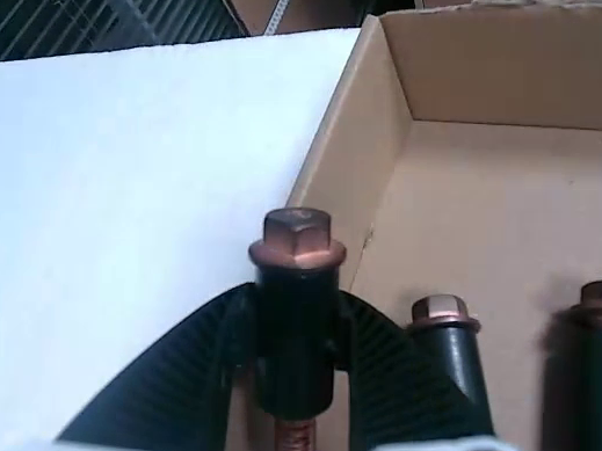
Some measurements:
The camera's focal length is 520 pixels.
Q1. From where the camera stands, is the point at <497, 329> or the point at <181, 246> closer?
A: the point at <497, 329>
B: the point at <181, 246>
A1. A

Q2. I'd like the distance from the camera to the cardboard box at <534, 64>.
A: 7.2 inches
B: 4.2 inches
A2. A

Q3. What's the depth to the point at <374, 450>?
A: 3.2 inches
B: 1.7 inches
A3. A

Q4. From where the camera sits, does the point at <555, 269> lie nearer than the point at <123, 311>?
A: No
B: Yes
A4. B

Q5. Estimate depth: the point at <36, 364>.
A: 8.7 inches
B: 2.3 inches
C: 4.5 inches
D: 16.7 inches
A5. A

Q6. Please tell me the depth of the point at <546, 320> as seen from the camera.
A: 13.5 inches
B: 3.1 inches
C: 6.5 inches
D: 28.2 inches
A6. C

